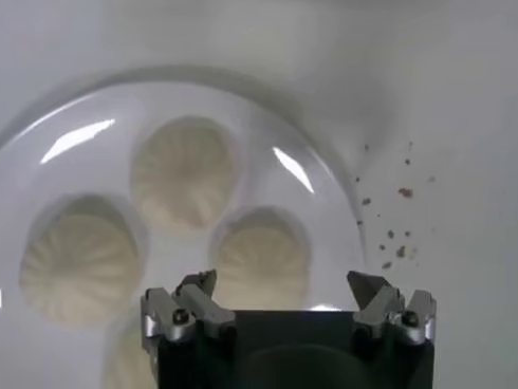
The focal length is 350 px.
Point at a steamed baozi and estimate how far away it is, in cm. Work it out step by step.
Location: (78, 273)
Endpoints: (38, 310), (121, 232)
Span in the image = sqrt((121 - 38)**2 + (310 - 232)**2) = 114 px
True span ~ 8.2 cm
Depth = focal length * true span / span in the image = 350 * 8.2 / 114 = 25.2 cm
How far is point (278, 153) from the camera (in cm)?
28.1
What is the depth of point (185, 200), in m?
0.28
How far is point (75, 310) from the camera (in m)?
0.26
